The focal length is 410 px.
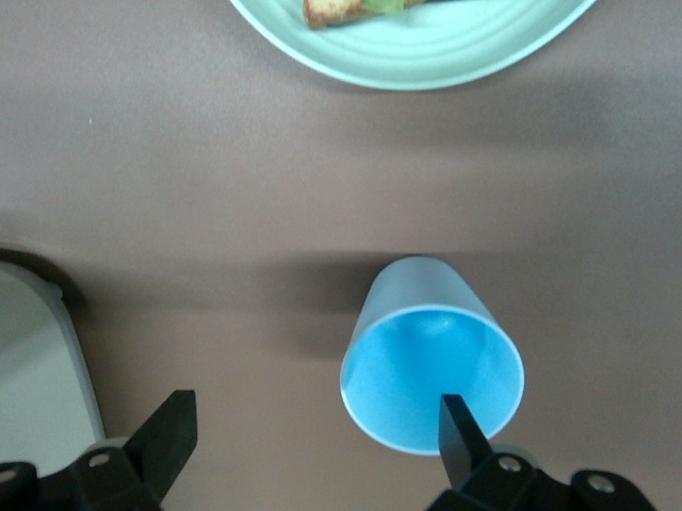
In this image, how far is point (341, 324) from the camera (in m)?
0.263

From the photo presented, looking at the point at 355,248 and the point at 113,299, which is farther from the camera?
the point at 113,299

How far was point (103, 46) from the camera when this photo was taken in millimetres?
214

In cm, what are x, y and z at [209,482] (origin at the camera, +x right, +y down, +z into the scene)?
(-10.7, 17.7, 32.5)

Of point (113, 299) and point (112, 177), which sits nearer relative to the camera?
point (112, 177)

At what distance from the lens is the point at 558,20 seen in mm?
176

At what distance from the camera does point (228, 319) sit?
26.8 centimetres

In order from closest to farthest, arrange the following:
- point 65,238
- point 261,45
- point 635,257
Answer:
point 261,45, point 635,257, point 65,238

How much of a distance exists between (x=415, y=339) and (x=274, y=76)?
6.77 inches

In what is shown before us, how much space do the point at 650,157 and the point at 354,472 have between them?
278 millimetres

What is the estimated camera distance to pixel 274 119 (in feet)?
0.724

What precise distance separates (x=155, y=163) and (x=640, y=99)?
258 millimetres

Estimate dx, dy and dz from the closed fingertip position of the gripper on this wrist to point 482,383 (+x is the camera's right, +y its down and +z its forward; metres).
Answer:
(0.079, 0.000, 0.042)

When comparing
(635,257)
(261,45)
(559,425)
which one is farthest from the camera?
(559,425)

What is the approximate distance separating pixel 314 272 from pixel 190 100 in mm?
117

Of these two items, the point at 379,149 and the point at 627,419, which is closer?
the point at 379,149

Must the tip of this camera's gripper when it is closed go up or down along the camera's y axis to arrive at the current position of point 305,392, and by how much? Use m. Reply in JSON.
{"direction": "down", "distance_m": 0.029}

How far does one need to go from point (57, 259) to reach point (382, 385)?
0.719 feet

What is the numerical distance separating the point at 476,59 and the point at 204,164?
0.152 meters

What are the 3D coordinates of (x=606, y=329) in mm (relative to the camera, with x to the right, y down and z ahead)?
(160, 42, 249)

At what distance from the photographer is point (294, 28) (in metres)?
0.190

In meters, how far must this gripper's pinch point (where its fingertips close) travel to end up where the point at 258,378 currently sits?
0.130

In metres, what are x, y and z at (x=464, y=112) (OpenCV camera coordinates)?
(0.062, -0.076, 0.212)

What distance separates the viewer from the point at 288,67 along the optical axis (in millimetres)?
211

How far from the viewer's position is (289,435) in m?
0.300

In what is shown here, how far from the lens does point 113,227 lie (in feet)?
0.823

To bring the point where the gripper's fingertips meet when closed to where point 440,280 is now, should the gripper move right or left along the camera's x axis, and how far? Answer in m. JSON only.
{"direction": "right", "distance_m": 0.056}
